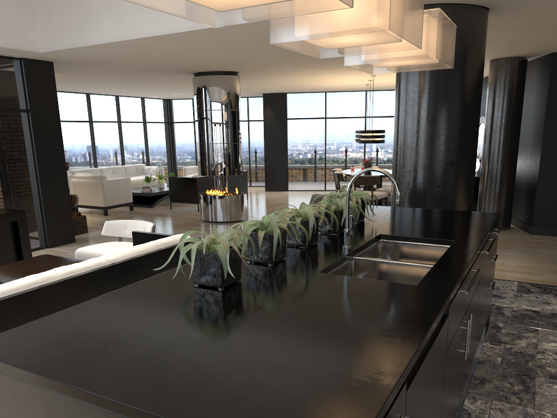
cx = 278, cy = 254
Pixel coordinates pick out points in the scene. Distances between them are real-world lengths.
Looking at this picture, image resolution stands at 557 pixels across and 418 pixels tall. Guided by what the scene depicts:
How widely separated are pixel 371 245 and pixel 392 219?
2.18 ft

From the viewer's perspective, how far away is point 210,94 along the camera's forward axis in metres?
8.63

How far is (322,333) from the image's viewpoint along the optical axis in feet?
4.76

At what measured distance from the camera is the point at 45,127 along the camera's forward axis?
710 cm

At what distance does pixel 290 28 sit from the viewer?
2084mm

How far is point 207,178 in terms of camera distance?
10.7m

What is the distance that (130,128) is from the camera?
13.8 m

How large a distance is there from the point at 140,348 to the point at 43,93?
693 centimetres

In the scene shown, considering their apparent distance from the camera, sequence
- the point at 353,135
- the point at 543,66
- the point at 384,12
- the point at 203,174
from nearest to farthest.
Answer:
1. the point at 384,12
2. the point at 543,66
3. the point at 203,174
4. the point at 353,135

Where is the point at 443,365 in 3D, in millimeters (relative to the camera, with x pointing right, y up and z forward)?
(611, -410, 1782)

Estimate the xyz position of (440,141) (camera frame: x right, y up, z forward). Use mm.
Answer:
(1526, 1067, 4527)

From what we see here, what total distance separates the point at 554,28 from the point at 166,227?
6540 millimetres

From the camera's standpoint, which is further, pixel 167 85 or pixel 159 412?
pixel 167 85

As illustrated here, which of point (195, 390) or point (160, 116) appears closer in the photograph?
point (195, 390)

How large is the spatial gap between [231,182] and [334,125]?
379 cm

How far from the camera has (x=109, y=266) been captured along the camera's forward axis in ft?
11.4

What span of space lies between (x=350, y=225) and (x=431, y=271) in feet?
1.84

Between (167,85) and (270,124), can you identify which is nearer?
(167,85)

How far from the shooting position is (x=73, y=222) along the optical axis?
826 centimetres

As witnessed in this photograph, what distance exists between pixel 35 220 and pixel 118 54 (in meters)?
2.74

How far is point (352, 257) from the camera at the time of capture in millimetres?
2453

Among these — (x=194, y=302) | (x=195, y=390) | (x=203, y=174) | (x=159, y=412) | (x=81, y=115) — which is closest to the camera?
(x=159, y=412)

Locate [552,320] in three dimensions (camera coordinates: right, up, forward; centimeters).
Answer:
(210, -51, 369)
